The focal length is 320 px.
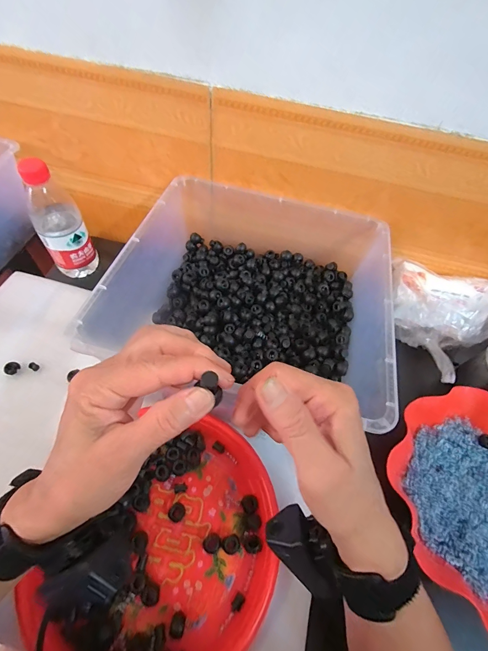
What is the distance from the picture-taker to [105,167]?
1.596 feet

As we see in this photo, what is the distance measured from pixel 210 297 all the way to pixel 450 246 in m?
0.347

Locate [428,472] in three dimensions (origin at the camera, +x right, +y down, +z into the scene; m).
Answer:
(0.213, 0.170, 0.371)

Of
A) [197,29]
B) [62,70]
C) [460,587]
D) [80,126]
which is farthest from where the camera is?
[197,29]

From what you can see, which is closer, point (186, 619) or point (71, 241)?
point (186, 619)

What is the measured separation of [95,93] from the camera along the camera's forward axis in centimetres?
40.2

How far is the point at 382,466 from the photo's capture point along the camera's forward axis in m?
0.339

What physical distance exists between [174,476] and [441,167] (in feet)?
1.519

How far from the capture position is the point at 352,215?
0.439 metres

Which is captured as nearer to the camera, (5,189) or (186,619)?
(186,619)

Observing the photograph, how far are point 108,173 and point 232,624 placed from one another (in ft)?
1.902

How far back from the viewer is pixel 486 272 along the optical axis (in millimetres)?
472

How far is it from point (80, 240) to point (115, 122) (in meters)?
0.165

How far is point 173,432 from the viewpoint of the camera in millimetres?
172

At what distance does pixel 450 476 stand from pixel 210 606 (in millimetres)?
295

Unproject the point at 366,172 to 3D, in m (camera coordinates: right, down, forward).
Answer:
(0.150, -0.186, 0.392)

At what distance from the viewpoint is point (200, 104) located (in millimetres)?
378

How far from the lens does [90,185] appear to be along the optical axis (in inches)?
20.15

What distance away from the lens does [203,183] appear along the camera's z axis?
1.491 feet

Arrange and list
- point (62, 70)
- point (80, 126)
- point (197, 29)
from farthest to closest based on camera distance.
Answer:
point (197, 29) → point (80, 126) → point (62, 70)

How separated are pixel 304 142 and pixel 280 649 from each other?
0.522 meters

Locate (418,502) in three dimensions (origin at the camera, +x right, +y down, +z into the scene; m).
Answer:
(0.191, 0.194, 0.353)

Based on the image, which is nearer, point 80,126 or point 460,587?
point 460,587
